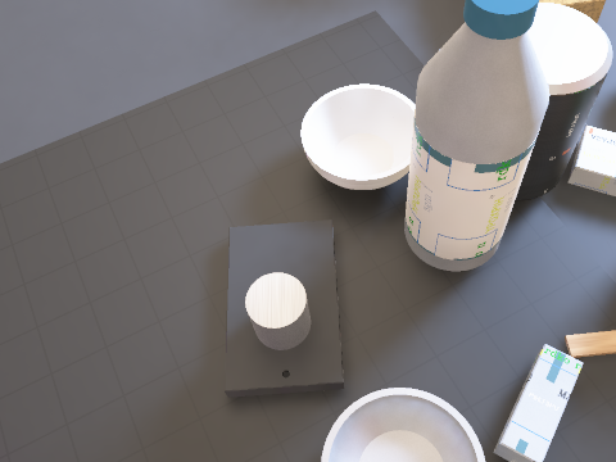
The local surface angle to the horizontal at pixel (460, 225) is 90°.
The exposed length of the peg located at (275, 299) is 3.3 cm.
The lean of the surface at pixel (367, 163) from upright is 90°.
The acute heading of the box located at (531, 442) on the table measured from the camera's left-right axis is 58°.
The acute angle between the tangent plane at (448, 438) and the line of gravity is 48°.
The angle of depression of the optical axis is 58°.
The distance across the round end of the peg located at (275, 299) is 3.4 cm.
